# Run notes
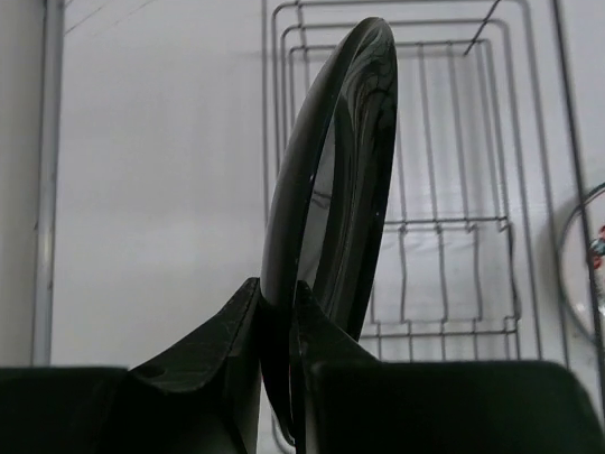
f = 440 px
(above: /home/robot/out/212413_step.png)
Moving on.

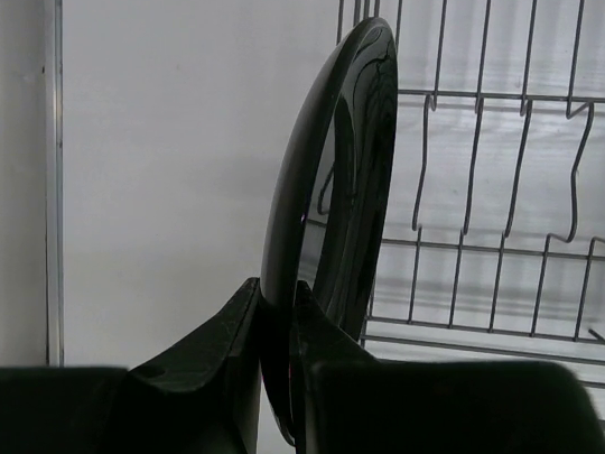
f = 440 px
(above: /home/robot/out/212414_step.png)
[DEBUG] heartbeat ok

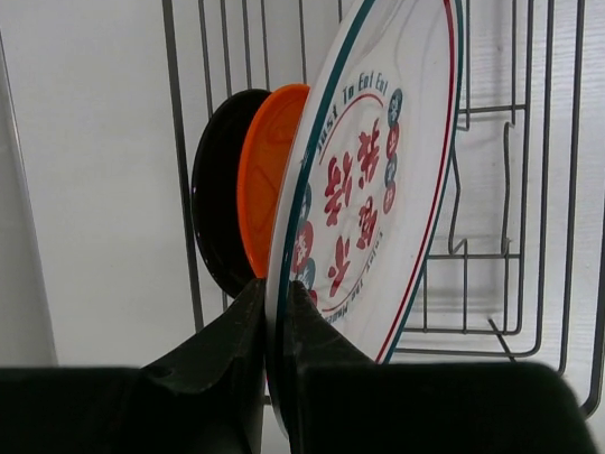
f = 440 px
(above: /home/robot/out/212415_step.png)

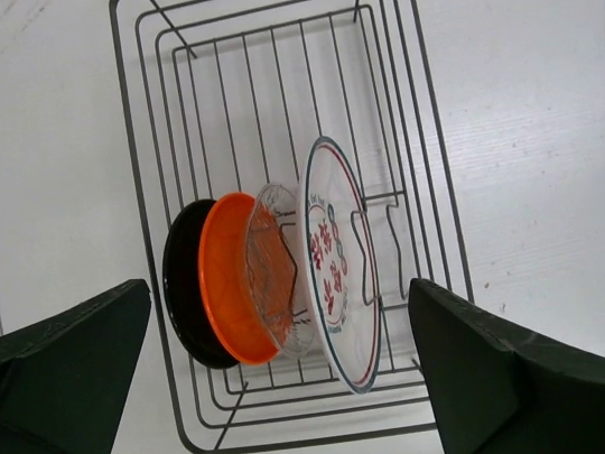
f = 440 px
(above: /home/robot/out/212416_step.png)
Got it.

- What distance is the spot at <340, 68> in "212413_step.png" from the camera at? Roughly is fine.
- About 5 inches.
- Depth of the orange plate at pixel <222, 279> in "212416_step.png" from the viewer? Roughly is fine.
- About 14 inches.
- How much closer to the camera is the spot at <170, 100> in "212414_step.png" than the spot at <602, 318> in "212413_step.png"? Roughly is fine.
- 3 inches.
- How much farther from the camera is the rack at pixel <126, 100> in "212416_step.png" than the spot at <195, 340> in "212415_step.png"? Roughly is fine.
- 11 inches.
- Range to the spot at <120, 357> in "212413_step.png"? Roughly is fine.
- About 17 inches.
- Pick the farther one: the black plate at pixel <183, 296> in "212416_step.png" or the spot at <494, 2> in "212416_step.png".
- The spot at <494, 2> in "212416_step.png".
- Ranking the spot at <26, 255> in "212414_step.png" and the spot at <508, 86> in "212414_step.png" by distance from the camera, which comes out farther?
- The spot at <26, 255> in "212414_step.png".
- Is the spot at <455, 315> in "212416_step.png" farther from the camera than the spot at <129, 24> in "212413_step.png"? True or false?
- False.
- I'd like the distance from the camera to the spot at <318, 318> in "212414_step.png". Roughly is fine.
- About 4 inches.
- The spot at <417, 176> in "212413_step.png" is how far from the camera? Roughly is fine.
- About 18 inches.
